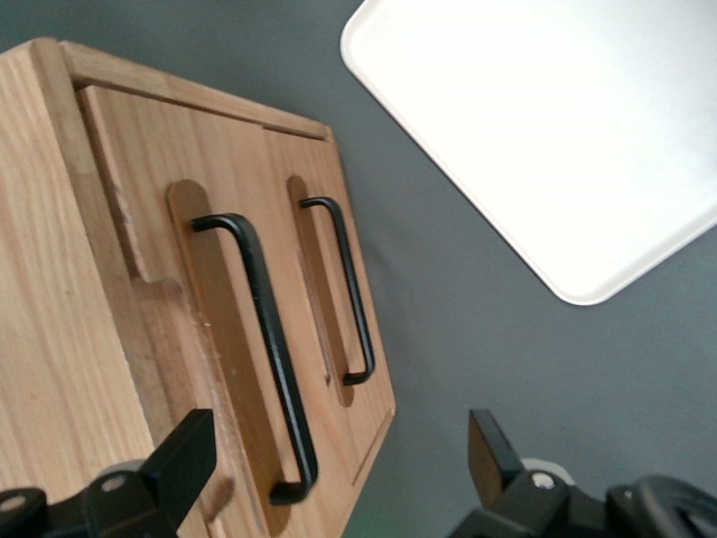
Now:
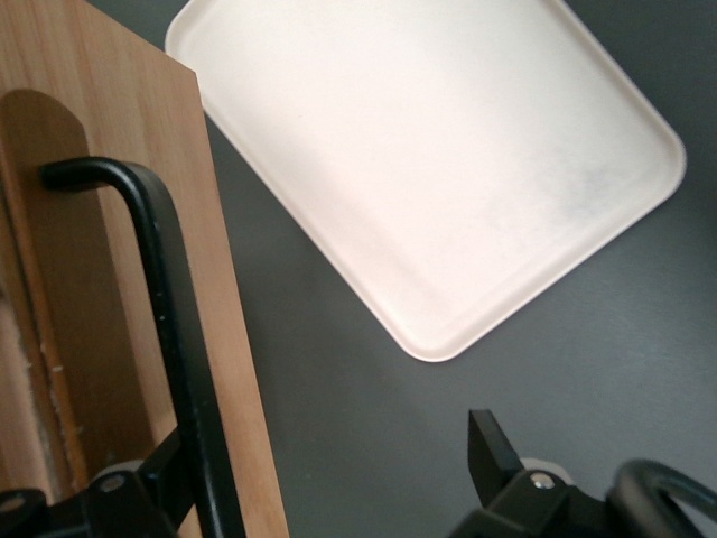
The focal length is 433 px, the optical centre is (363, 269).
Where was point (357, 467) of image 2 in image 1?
[510, 397]
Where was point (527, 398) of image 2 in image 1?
[671, 336]
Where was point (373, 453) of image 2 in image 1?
[524, 385]
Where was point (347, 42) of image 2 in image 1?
[505, 26]
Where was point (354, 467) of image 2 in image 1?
[507, 397]
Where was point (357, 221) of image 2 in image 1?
[513, 185]
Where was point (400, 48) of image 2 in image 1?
[555, 28]
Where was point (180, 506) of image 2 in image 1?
on the gripper
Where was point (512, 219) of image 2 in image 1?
[661, 176]
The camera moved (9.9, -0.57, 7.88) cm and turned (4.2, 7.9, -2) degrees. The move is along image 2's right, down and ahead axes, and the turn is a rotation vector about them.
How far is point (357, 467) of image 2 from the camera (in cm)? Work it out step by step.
Match in image 1: (510, 397)
Lens distortion: small
Without the rotation = (510, 397) rotated by (-4.2, -7.9, 2) degrees = (444, 431)
Parallax in x = 444 - 357 = 87 px
Pixels from centre = 444 - 363 = 81 px
Depth = (focal length · move right - pixels from centre · move ahead) / parallax = (433 · 9.9 - 81 · 7.88) / 87 = (4286.7 - 638.28) / 87 = 3648.42 / 87 = 41.9 cm
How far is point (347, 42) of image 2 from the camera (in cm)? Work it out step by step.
Match in image 1: (505, 26)
Lens distortion: small
Without the rotation = (505, 26) rotated by (-4.2, -7.9, 2) degrees = (445, 77)
Parallax in x = 445 - 347 = 98 px
Pixels from centre = 445 - 363 = 82 px
Depth = (focal length · move right - pixels from centre · move ahead) / parallax = (433 · 9.9 - 82 · 7.88) / 98 = (4286.7 - 646.16) / 98 = 3640.54 / 98 = 37.1 cm
